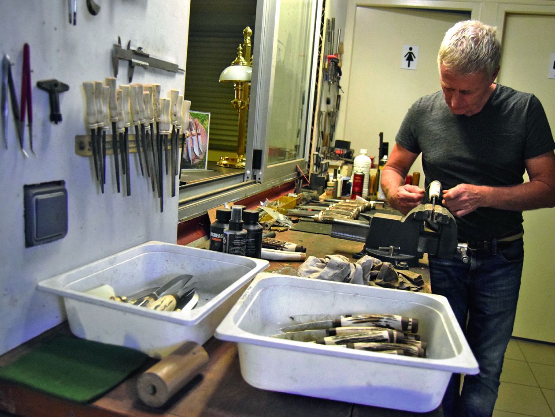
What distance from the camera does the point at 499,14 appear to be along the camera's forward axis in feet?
12.1

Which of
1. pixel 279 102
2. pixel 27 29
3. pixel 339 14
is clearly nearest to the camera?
pixel 27 29

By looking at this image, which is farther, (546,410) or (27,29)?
(546,410)

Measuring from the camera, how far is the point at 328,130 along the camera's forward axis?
4.00 meters

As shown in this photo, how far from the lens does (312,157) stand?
138 inches

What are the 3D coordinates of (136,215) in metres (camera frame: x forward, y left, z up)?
(1.19, 0.36, -0.02)

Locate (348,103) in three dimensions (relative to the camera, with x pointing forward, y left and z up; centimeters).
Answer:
(423, -65, 96)

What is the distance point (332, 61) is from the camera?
3.61 m

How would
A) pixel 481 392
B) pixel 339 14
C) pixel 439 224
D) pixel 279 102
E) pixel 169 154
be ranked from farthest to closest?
pixel 339 14 → pixel 279 102 → pixel 481 392 → pixel 439 224 → pixel 169 154

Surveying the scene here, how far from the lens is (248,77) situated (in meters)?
2.47

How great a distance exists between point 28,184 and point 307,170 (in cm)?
276

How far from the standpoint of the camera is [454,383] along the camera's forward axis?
1.90m

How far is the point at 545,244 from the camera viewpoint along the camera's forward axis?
379cm

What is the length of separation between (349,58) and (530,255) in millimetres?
2297

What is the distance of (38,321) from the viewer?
91 cm

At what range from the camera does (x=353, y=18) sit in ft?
13.3

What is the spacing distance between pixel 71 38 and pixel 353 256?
1.22 meters

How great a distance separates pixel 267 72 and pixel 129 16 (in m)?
1.22

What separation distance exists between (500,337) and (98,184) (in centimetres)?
159

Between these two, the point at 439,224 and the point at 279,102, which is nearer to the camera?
the point at 439,224

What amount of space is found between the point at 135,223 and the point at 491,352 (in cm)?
145

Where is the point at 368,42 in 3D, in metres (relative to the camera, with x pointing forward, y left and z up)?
(4.10, -0.82, 1.48)
